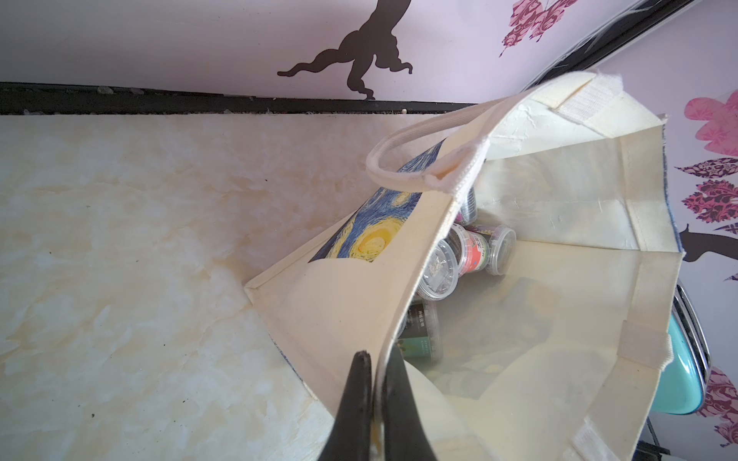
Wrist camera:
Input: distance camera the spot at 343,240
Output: Around 19.8 cm.
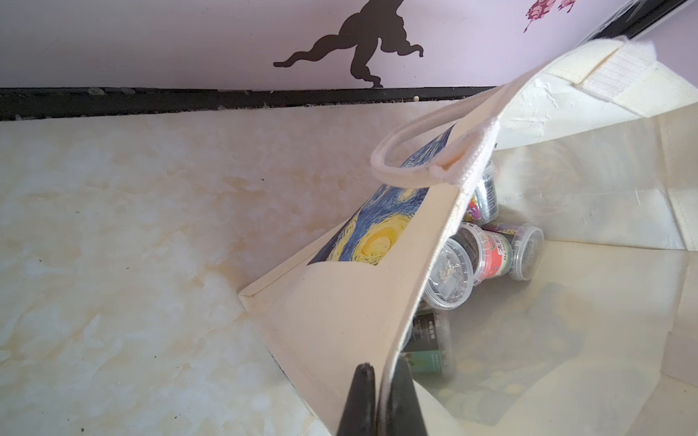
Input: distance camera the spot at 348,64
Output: Around 44.6 cm.
